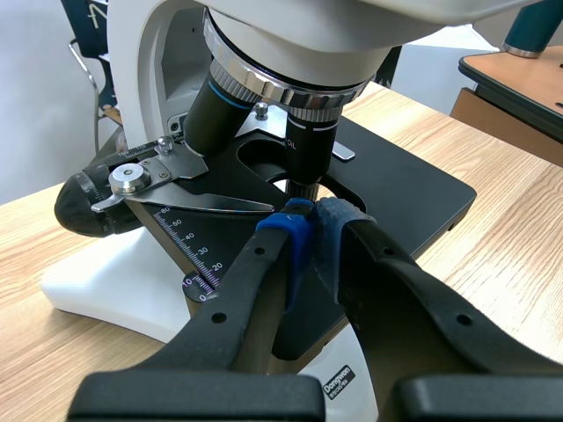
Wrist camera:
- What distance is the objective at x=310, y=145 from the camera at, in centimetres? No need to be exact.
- about 15 centimetres
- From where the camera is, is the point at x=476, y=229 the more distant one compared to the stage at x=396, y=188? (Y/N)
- Y
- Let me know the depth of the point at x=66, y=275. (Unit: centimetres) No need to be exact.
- about 28 centimetres
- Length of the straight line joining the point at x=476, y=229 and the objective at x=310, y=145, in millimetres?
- about 363 millimetres
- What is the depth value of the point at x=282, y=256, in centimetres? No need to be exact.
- about 10 centimetres
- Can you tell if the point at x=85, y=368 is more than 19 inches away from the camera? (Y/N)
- N
